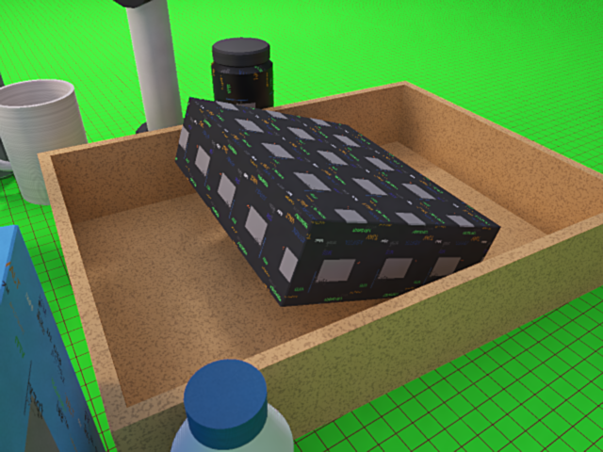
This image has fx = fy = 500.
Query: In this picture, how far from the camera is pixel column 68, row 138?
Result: 481 millimetres
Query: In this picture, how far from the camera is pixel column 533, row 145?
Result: 452 millimetres
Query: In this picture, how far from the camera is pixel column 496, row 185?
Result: 501 millimetres
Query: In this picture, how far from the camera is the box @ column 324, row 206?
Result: 297 millimetres
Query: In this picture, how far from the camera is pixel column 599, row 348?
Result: 355 millimetres
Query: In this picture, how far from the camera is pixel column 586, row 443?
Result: 296 millimetres
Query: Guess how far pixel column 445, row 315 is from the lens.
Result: 308 millimetres
